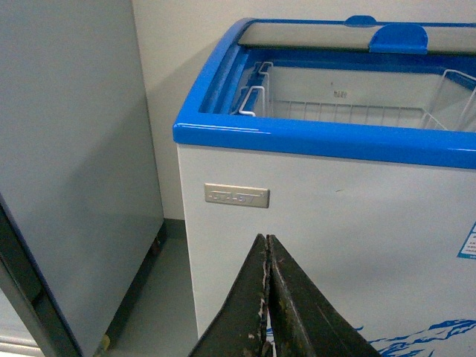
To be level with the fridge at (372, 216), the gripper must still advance 16.8 centimeters.
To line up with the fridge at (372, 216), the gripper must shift right.
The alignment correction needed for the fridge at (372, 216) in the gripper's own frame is 13.0 centimeters right and 11.2 centimeters down.
